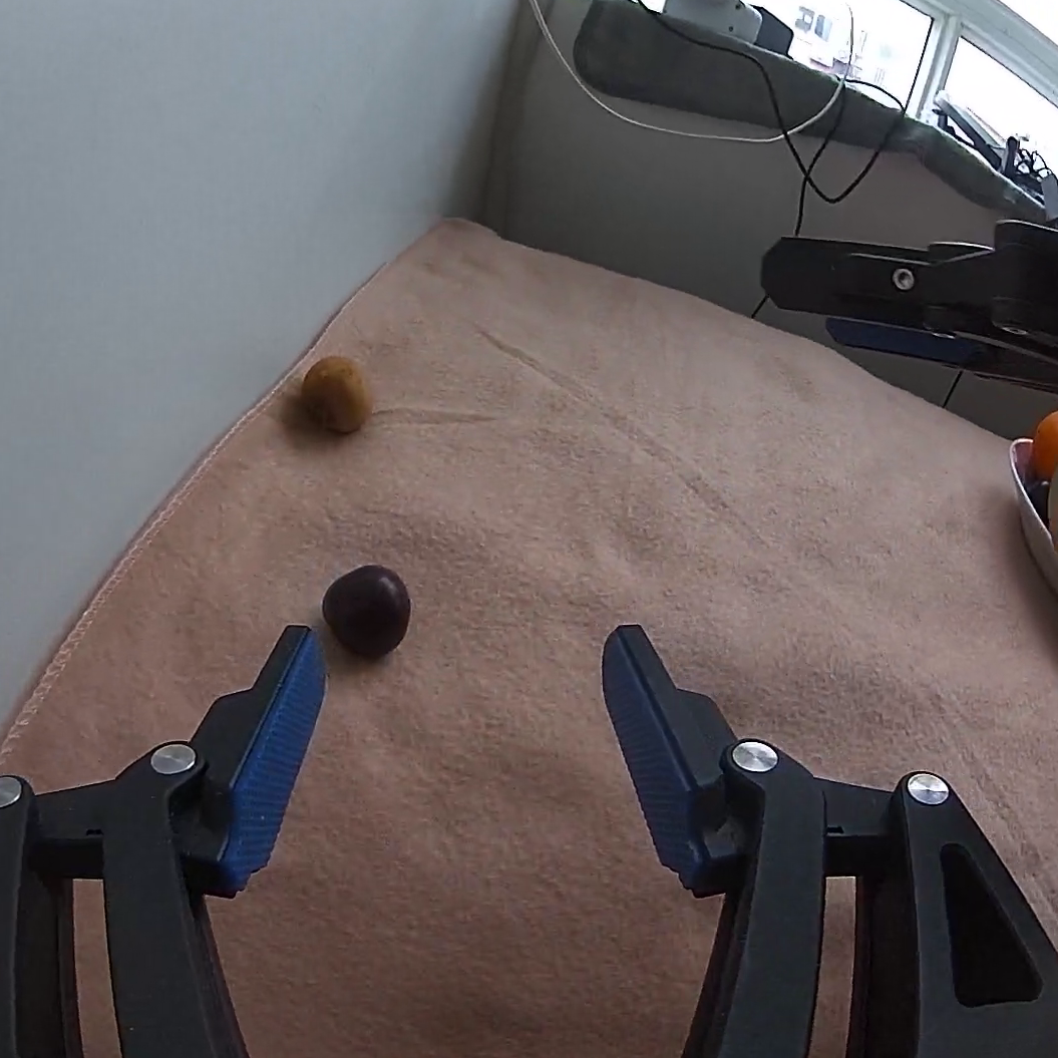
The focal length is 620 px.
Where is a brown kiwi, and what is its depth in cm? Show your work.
Location: (334, 394)
Edge pixels: (309, 368), (365, 424)
Span in pixels = sqrt((365 - 309)^2 + (424 - 368)^2) = 79 px
Real span ≈ 3.1 cm
Distance = focal length * real span / span in pixels = 620 * 3.1 / 79 = 24.3 cm
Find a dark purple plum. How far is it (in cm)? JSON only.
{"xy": [367, 611], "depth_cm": 16.2}
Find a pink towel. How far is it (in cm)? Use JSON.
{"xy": [578, 514], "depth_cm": 22.5}
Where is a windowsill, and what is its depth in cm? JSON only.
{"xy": [778, 73], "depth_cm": 37.9}
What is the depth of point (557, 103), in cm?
45.6
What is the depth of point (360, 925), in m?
0.113
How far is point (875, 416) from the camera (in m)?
0.327
